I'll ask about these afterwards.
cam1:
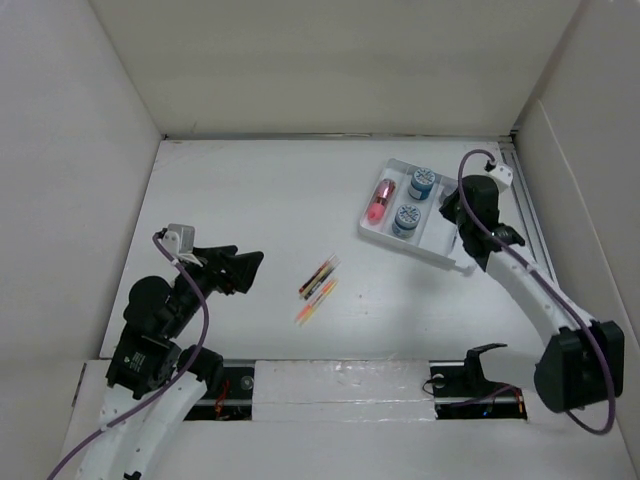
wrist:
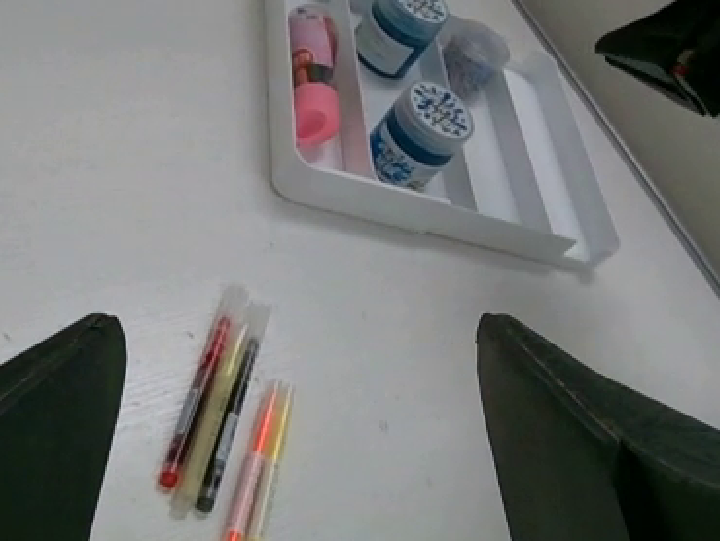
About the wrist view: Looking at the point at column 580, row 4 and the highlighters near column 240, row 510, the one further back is the point at column 580, row 4.
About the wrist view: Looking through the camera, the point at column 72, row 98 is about 513 mm away.
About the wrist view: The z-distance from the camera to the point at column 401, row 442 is 503 mm.
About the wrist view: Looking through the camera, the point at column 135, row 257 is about 473 mm away.
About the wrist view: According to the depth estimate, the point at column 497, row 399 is 135 mm from the camera.
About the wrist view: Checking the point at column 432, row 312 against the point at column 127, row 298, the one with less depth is the point at column 127, row 298.
